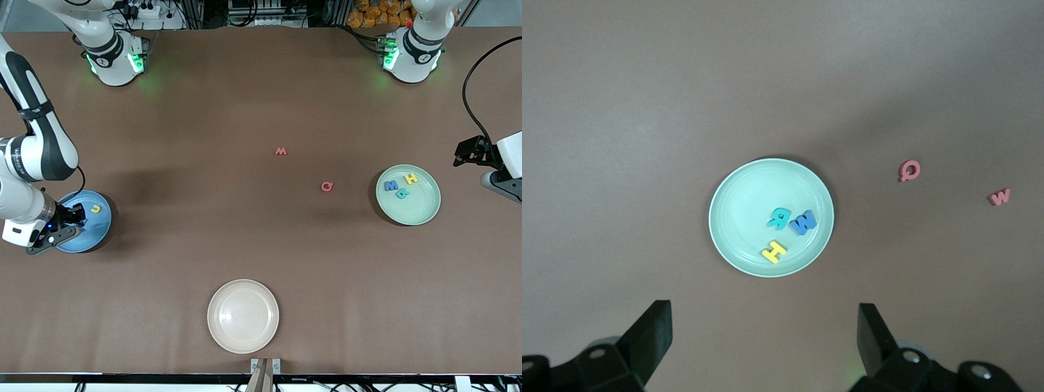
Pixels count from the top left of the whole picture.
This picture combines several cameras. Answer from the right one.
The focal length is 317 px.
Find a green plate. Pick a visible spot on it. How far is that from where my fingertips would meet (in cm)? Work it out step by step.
Where the fingertips would meet: pixel (765, 319), depth ≈ 16.4 cm
Green plate: pixel (726, 225), depth ≈ 51.6 cm
Ahead = object depth - fingertip depth = 51.6 - 16.4 = 35.2 cm
Right of the fingertips ≈ -8.6 cm
Down from the fingertips ≈ -2.1 cm
Distance = √(ahead² + right² + down²) = √(35.2² + (-8.6)² + (-2.1)²) = 36.3 cm
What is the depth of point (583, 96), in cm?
44.5
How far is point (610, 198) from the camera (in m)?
0.486
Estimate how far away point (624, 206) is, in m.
0.492
